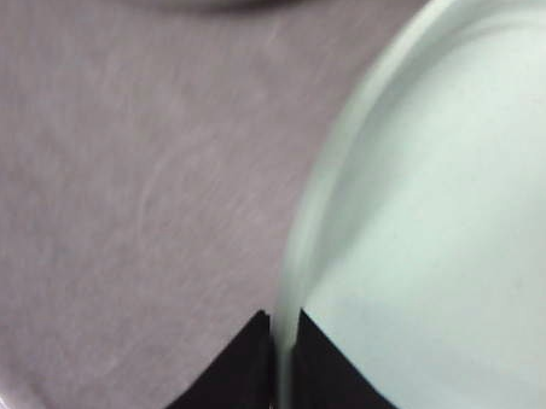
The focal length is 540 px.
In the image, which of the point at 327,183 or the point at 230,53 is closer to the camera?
the point at 327,183

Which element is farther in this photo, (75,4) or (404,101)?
(75,4)

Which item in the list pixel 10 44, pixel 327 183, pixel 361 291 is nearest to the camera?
pixel 327 183

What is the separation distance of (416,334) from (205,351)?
181 millimetres

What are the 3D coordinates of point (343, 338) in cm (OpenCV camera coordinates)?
(1.8, 3.4, 14.0)

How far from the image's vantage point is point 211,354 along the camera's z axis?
0.309 m

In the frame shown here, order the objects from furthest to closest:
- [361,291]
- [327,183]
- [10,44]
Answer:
[10,44] > [361,291] > [327,183]

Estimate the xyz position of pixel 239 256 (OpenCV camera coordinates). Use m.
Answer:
(-0.019, 0.030, 0.312)

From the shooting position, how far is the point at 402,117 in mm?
136

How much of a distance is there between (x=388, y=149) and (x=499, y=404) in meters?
0.088

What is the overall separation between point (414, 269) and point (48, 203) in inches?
8.51

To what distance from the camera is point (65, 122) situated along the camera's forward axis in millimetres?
296

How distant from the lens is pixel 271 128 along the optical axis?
0.314 meters

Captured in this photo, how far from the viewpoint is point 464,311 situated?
15.7 centimetres

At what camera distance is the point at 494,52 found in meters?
0.141

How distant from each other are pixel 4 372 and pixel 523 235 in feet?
0.864

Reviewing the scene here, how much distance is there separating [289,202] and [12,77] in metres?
0.164

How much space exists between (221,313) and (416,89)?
208 millimetres

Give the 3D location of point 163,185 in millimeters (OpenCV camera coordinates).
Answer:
(-60, -11, 303)

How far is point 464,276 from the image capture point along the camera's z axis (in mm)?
155

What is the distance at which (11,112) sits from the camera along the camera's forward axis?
0.293 m

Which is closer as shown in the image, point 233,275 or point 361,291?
point 361,291

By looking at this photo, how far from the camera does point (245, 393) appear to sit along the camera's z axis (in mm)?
87
